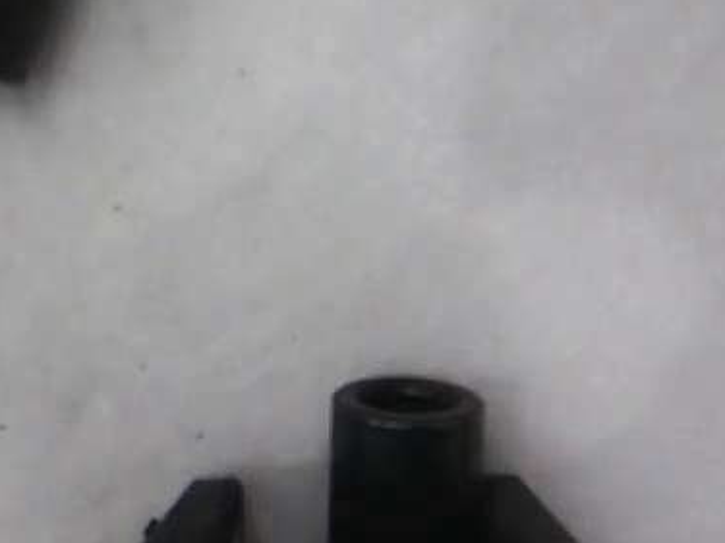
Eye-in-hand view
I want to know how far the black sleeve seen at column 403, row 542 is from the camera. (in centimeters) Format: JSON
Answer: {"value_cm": 10.6}
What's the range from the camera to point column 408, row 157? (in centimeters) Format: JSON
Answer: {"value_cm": 11.8}
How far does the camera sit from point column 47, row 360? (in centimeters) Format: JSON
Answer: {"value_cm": 12.1}
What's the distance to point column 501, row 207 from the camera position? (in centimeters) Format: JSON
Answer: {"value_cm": 12.0}
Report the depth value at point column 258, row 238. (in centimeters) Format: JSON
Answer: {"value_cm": 11.9}
